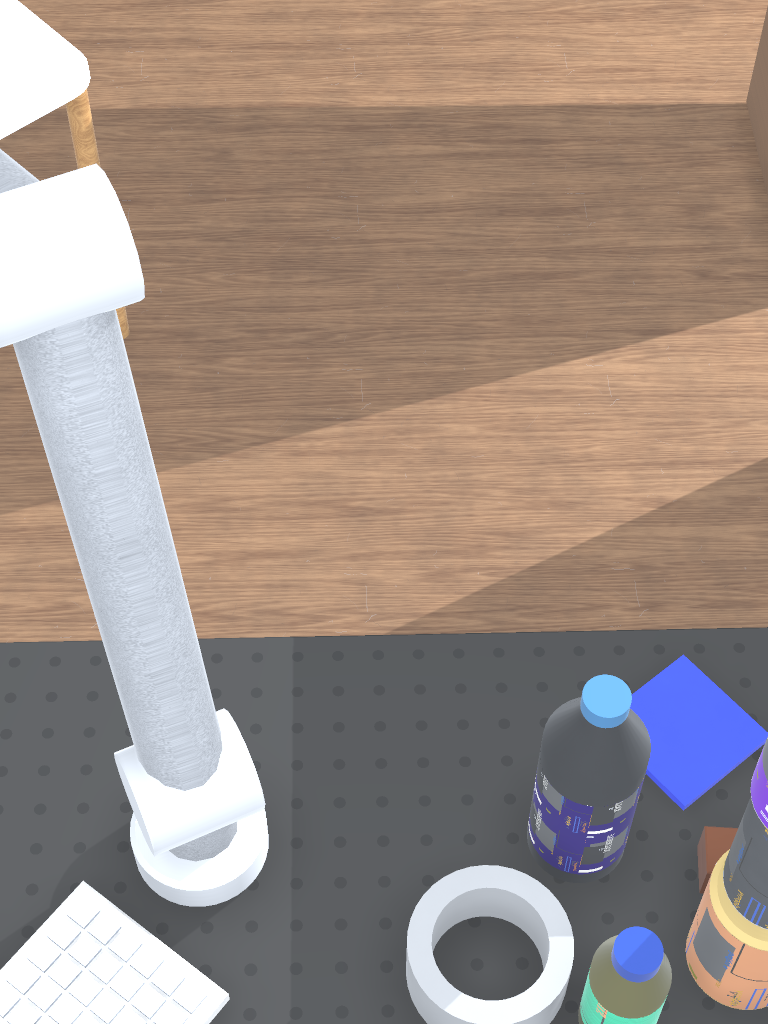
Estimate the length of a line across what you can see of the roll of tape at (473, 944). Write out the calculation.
Physical size ≈ 10.7 cm
Endpoints: (407, 944), (573, 944)
Size in the image = 573 − 407 = 166 px
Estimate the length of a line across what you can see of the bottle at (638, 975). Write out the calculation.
Physical size ≈ 5.0 cm
Endpoints: (588, 975), (671, 975)
Size in the image = 671 − 588 = 83 px
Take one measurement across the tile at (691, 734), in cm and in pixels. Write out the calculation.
Physical size ≈ 8.9 cm
Endpoints: (648, 682), (725, 775)
Size in the image = √((725 − 648)² + (775 − 682)²) = 121 px
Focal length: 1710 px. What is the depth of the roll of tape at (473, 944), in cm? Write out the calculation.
Depth = focal length × physical size / size in the image = 1710 × 10.7 / 166 = 110.2 cm
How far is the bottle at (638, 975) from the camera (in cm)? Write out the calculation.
Depth = focal length × physical size / size in the image = 1710 × 5.0 / 83 = 103.0 cm
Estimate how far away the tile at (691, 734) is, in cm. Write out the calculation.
Depth = focal length × physical size / size in the image = 1710 × 8.9 / 121 = 125.8 cm
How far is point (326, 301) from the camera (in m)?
2.40
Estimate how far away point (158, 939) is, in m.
1.14
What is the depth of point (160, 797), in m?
1.07
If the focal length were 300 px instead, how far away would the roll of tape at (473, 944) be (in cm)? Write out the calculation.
Depth = focal length × physical size / size in the image = 300 × 10.7 / 166 = 19.3 cm
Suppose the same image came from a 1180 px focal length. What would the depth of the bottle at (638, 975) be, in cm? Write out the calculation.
Depth = focal length × physical size / size in the image = 1180 × 5.0 / 83 = 71.1 cm
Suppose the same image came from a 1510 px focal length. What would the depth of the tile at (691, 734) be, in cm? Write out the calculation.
Depth = focal length × physical size / size in the image = 1510 × 8.9 / 121 = 111.1 cm
